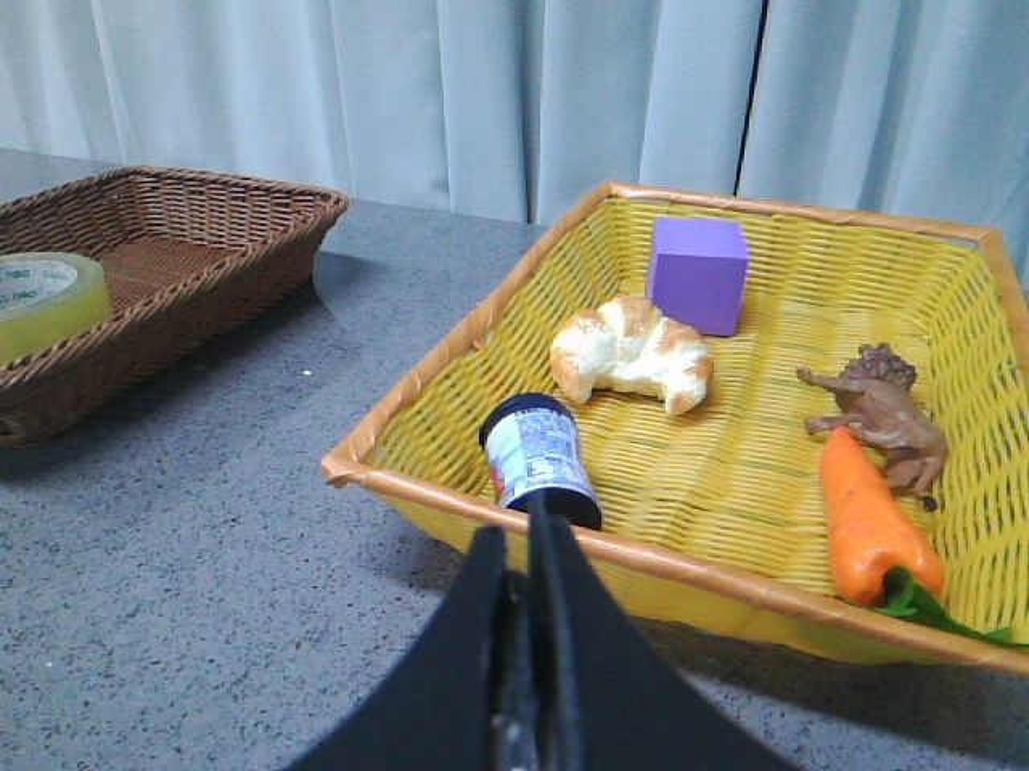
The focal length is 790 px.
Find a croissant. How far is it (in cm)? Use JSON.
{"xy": [631, 352], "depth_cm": 47.1}
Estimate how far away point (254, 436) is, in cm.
45.9
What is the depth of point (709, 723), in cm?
6.6
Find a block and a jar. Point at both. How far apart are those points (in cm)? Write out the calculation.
Block: at (695, 273), depth ≈ 51.9 cm
Jar: at (539, 458), depth ≈ 35.1 cm
Difference across the image ≈ 14.9 cm
Depth difference = 51.9 − 35.1 = 16.8 cm
Distance = √(difference across the image² + depth difference²) = √(14.9² + 16.8²) = 22.5 cm
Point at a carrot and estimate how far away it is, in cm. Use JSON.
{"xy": [869, 514], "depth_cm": 33.7}
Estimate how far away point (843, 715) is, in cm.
30.4
